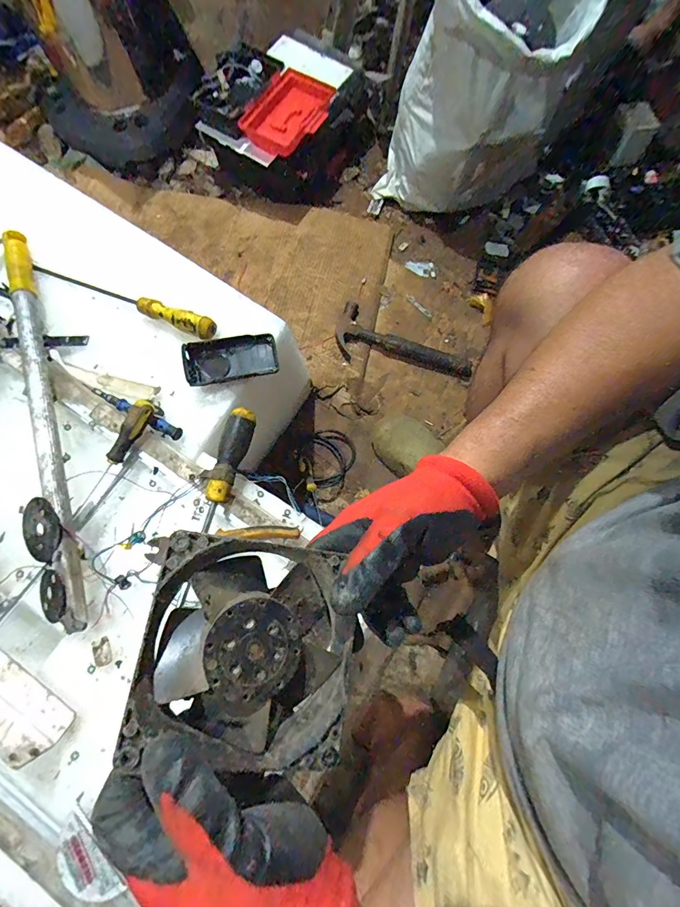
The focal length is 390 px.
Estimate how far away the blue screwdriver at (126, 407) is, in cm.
51.5
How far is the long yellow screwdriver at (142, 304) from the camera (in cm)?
53.0
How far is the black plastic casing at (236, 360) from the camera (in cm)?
51.4
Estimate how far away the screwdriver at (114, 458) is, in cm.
47.6
